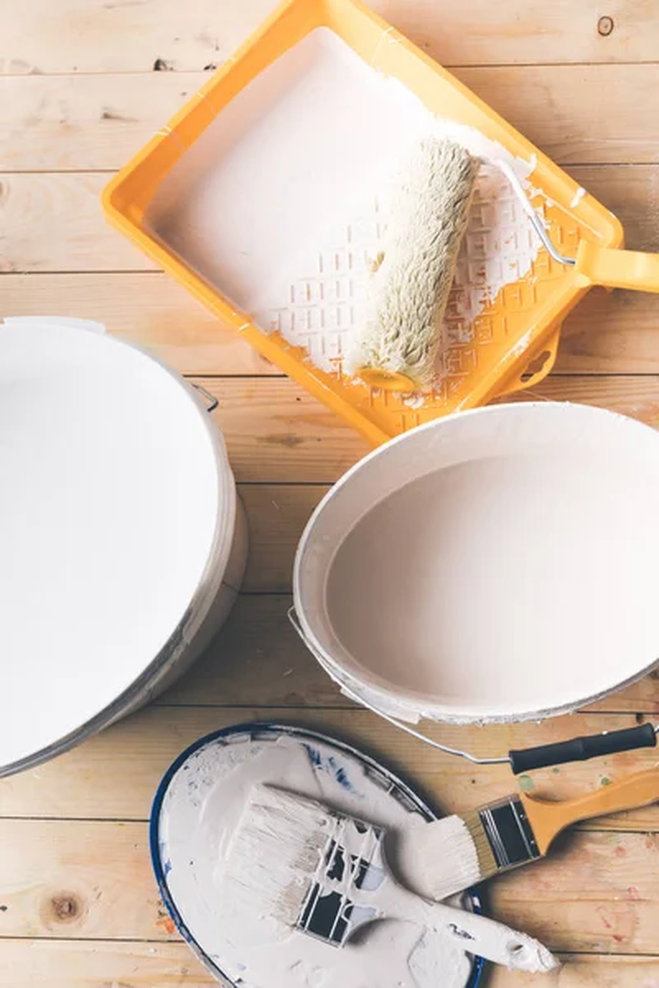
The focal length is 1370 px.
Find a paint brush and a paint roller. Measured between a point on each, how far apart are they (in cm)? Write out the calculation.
Paint brush: at (343, 881), depth ≈ 90.1 cm
Paint roller: at (414, 270), depth ≈ 88.8 cm
Offset across the image ≈ 40.1 cm
Depth offset = 90.1 - 88.8 = 1.3 cm
Distance = √(offset across the image² + depth offset²) = √(40.1² + 1.3²) = 40.1 cm
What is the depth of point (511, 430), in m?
0.81
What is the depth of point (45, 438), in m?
0.86
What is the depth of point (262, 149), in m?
0.97
